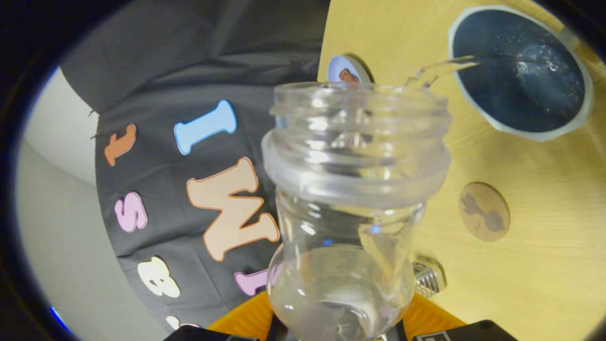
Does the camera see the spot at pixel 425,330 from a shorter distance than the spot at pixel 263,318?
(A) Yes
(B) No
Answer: A
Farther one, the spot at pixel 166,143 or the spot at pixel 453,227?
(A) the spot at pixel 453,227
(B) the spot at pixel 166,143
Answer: B
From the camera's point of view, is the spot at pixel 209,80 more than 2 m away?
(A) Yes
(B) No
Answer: B
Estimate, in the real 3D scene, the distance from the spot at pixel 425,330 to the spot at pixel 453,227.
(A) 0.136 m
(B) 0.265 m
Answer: B
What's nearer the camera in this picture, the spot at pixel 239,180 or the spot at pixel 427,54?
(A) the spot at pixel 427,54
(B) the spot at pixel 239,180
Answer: A
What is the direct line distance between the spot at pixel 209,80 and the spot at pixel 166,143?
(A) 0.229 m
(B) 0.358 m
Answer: B
